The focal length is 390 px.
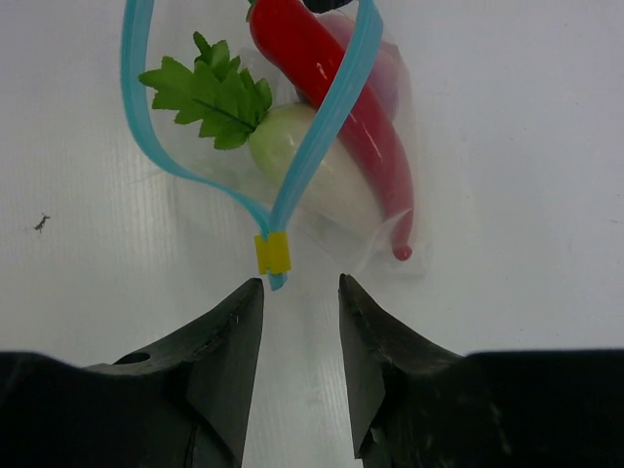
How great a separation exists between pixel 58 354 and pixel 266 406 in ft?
0.48

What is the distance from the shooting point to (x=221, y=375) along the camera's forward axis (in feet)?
0.27

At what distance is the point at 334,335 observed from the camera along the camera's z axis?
0.27 meters

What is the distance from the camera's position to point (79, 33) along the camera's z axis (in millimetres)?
281

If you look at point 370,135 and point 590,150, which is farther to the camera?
point 590,150

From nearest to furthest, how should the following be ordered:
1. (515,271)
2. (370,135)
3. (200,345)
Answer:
(200,345) < (370,135) < (515,271)

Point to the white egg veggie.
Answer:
[321,173]

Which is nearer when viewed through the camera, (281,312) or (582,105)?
(281,312)

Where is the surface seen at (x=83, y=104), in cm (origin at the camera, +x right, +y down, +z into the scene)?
(-16.7, -9.6, 27.6)

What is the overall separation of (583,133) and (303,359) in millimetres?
281

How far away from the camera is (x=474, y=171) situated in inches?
11.54

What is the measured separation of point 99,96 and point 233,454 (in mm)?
277

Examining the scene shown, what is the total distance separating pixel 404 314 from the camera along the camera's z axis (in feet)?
0.91

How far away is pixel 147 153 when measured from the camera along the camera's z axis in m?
0.28

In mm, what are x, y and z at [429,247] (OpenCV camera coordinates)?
(85, 8, 284)

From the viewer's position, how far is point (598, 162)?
302 mm

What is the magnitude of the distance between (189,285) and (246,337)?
6.67 inches

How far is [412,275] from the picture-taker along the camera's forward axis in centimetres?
28.1
